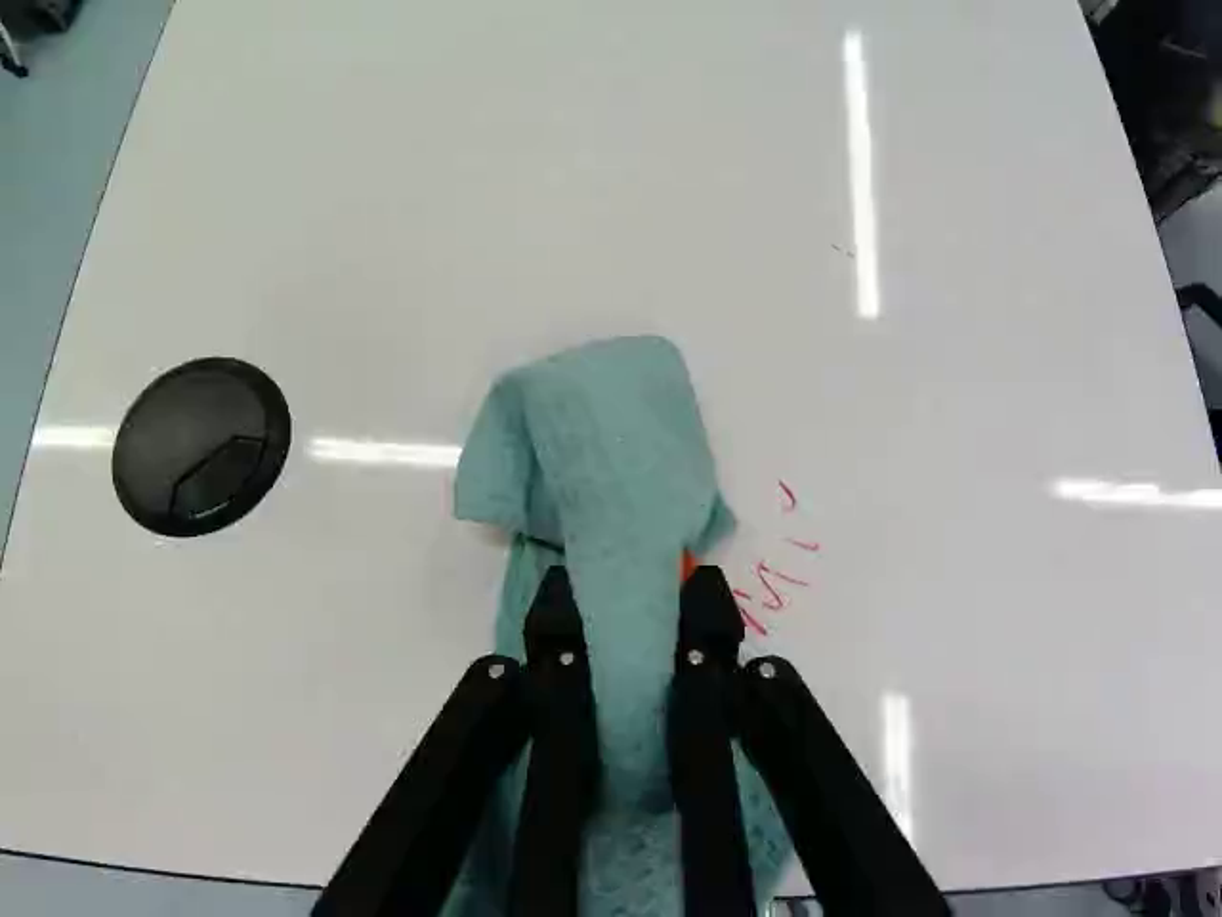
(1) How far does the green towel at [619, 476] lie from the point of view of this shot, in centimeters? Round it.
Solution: I'd say 17 cm.
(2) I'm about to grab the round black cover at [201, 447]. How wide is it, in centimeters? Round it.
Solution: 8 cm
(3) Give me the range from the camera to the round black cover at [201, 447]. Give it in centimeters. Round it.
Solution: Depth: 20 cm.
